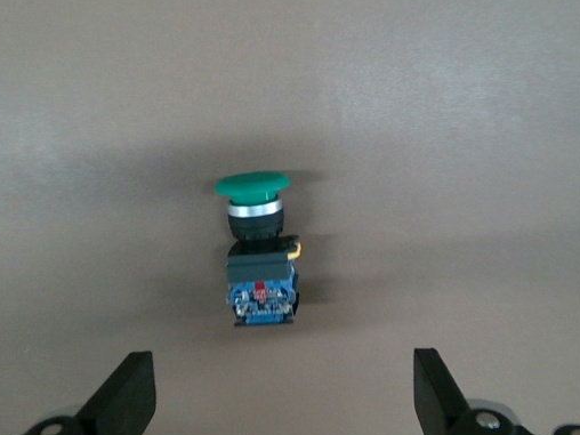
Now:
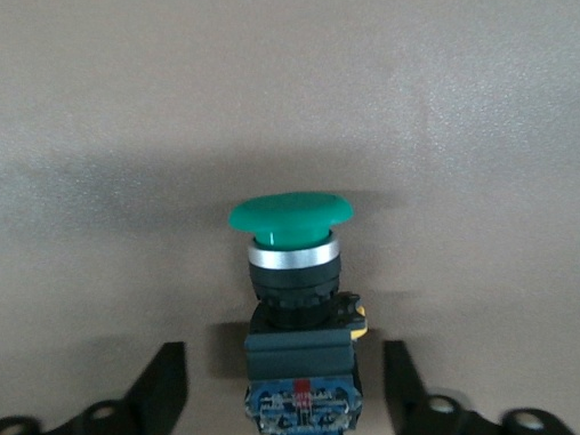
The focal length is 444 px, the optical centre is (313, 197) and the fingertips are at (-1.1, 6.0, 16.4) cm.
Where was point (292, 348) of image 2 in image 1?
[252, 262]
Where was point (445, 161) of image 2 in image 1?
[353, 150]
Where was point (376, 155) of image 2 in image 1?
[306, 146]
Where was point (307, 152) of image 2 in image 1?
[260, 144]
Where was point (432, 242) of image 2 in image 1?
[346, 203]
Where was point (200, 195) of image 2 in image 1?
[197, 174]
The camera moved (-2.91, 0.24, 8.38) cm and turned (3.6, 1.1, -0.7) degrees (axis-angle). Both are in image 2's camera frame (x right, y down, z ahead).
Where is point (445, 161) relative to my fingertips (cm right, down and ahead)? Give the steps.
Same point in image 1: (353, 150)
Lens distortion: small
With the camera's turn undone = (353, 150) rotated by (-3.6, -1.1, 0.7) degrees = (345, 179)
Disparity in x = 345 - 445 = -100 px
Pixels from centre = 345 - 313 = 32 px
Depth = (focal length * move right - pixels from centre * move ahead) / disparity = (444 * (-2.91) - 32 * 8.38) / (-100) = (-1292.04 - 268.16) / (-100) = -1560.2 / (-100) = 15.6 cm
Right of the camera = (x - centre x) * depth / focal length = (445 - 313) * 15.6 / 444 = 4.6 cm
Down from the camera = (y - centre y) * depth / focal length = (161 - 197) * 15.6 / 444 = -1.3 cm
From the fingertips = (right, down, depth) - fingertips = (4.6, -1.3, 15.6) - (-1.1, 6.0, 16.4) = (5.7, -7.3, -0.8) cm
Between the fingers? no
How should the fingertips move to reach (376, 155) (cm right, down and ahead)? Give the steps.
Same point in image 1: (306, 146)
Lens distortion: small
With the camera's turn undone = (306, 146) rotated by (-3.6, -1.1, 0.7) degrees = (298, 174)
Disparity in x = 298 - 376 = -78 px
Pixels from centre = 298 - 313 = -15 px
Depth = (focal length * move right - pixels from centre * move ahead) / disparity = (444 * (-2.91) - (-15) * 8.38) / (-78) = (-1292.04 - (-125.7)) / (-78) = -1166.34 / (-78) = 15.0 cm
Right of the camera = (x - centre x) * depth / focal length = (376 - 313) * 15.0 / 444 = 2.1 cm
Down from the camera = (y - centre y) * depth / focal length = (155 - 197) * 15.0 / 444 = -1.4 cm
From the fingertips = (right, down, depth) - fingertips = (2.1, -1.4, 15.0) - (-1.1, 6.0, 16.4) = (3.2, -7.4, -1.4) cm
Between the fingers? no
